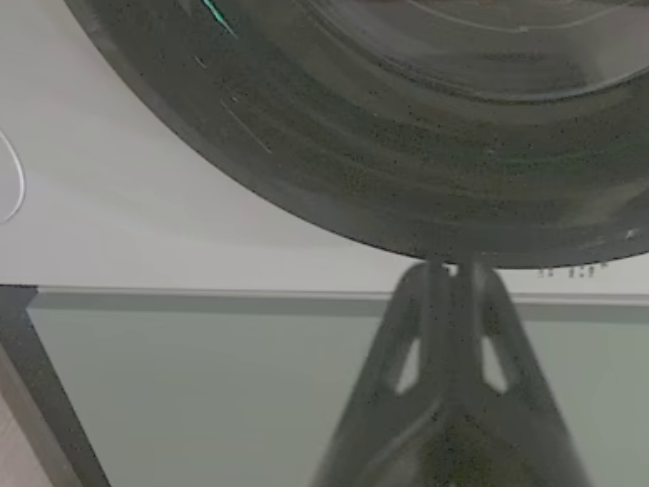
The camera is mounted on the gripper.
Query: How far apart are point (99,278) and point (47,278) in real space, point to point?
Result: Just about 46 mm.
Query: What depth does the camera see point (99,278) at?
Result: About 670 mm.
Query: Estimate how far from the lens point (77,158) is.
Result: It's 605 mm away.
